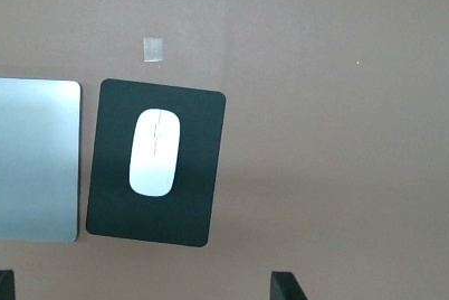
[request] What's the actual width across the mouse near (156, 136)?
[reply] 58 millimeters.
